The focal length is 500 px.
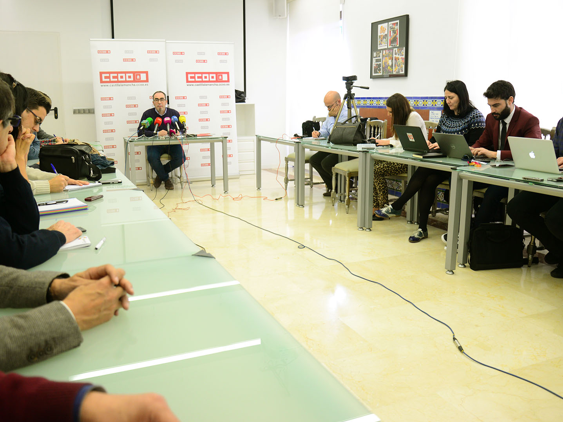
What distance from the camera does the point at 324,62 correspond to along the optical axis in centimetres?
767

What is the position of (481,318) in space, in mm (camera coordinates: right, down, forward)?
(1039, 560, 2588)

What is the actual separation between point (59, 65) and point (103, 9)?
3.53 feet

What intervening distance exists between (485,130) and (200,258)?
3.21 metres

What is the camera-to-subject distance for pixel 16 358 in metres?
0.81

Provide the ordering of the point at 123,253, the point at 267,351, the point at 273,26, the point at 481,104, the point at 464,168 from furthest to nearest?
the point at 273,26
the point at 481,104
the point at 464,168
the point at 123,253
the point at 267,351

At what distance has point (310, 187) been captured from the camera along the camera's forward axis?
6.62 metres

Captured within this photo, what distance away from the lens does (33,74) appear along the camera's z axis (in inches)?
294

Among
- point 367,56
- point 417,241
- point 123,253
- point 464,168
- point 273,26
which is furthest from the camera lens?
point 273,26

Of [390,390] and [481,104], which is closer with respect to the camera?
[390,390]

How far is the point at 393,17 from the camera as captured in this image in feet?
19.4

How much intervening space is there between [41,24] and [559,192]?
24.2 ft

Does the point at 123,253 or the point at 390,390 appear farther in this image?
the point at 390,390

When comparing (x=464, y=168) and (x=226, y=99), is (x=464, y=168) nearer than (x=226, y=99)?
Yes

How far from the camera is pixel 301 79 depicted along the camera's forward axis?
8503 millimetres

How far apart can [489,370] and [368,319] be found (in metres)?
0.67

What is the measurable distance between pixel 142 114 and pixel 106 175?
4.17 metres

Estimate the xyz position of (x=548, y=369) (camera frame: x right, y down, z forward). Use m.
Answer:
(1.12, 0.66, 2.08)

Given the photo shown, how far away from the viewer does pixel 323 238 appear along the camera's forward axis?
13.7 feet

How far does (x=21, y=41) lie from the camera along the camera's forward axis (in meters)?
7.33

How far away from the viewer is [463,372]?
6.78 ft

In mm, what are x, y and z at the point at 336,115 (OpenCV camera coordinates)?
(654, -1127, 5947)

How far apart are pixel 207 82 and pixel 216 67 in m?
0.26
